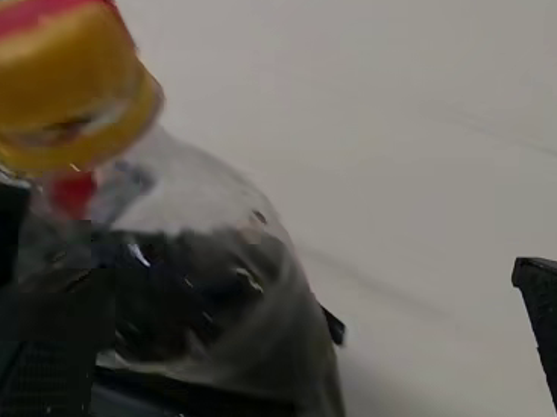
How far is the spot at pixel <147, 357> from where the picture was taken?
Estimated at 4.9 inches.

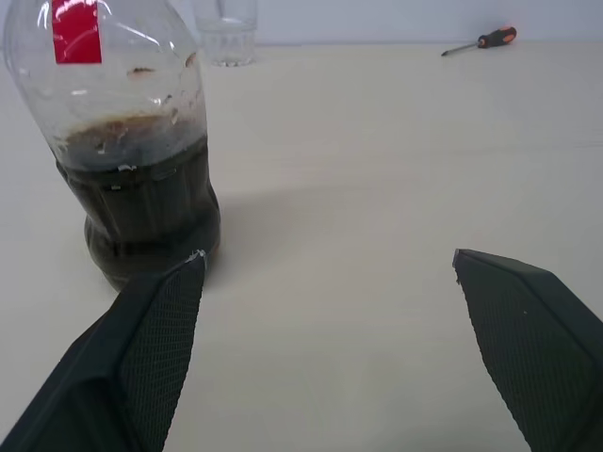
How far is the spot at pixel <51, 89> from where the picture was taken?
Estimated at 5.0 inches.

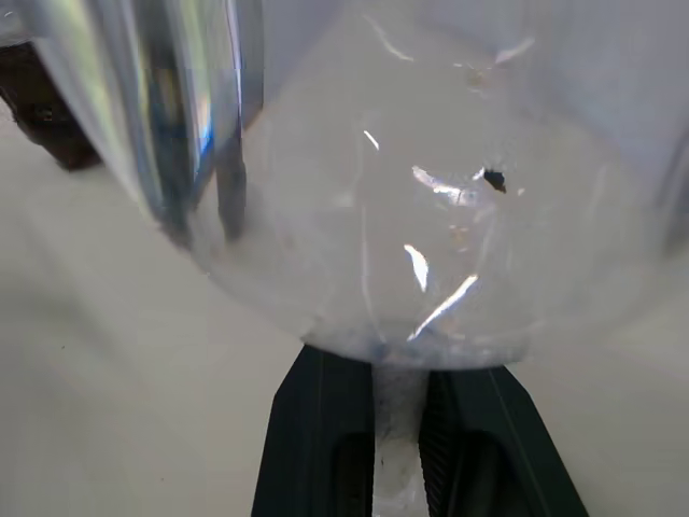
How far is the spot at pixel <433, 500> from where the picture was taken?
Estimated at 2.8 inches.

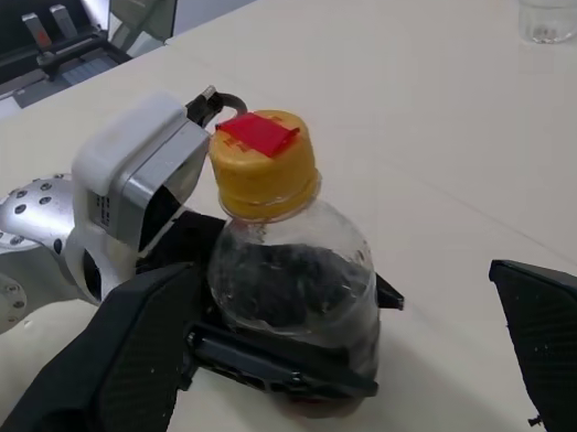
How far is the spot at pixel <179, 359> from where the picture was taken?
Estimated at 3.4 inches.

